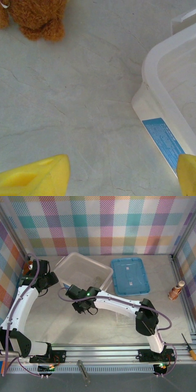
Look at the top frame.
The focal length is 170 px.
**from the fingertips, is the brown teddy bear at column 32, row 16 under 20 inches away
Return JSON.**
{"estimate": true}

